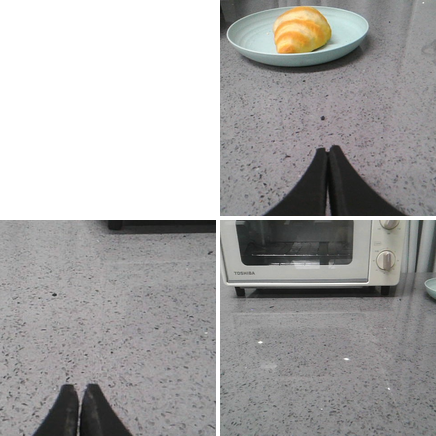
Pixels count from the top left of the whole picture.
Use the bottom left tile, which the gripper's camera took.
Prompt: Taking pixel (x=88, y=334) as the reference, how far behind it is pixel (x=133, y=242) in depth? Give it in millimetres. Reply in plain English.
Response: Along the optical axis, pixel (x=133, y=242) is offset behind pixel (x=88, y=334) by 138 mm.

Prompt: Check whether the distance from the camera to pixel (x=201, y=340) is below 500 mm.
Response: yes

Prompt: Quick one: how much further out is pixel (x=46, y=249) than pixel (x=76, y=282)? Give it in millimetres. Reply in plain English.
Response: The additional distance from the camera to pixel (x=46, y=249), beyond pixel (x=76, y=282), is 54 mm.

